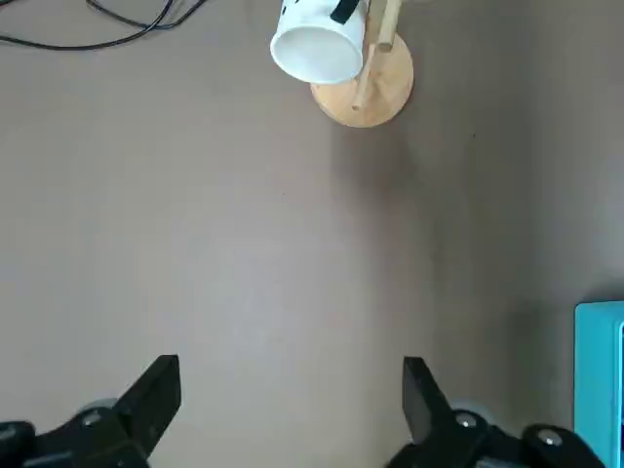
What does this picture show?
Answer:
A white mug with black markings hangs on a wooden stand with a round base, on a plain greyish-beige surface with a black cable, a bright blue object at the right edge and two black gripper fingers at the bottom.
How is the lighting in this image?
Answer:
The lighting is soft and fairly dim, with a pale glare on the surface and blurry shadows on the right.
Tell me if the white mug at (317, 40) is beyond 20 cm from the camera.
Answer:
Yes.
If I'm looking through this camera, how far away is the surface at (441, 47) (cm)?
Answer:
Approx. 55.1 cm.
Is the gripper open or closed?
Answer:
The gripper is open, with its two fingers spread wide apart.
